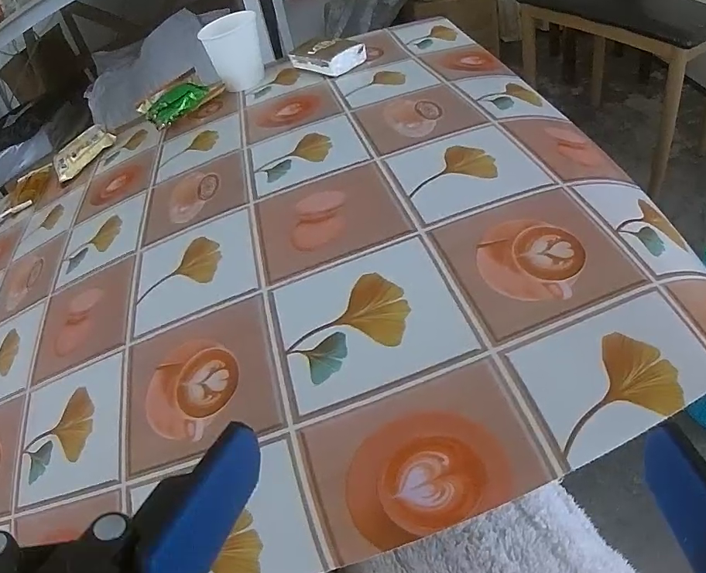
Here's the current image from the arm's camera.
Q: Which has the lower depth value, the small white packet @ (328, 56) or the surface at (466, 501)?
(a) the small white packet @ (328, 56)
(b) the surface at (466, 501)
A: b
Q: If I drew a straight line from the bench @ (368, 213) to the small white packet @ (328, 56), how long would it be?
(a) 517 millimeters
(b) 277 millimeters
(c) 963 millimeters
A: b
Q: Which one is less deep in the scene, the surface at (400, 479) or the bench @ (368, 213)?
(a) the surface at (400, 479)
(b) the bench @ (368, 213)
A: a
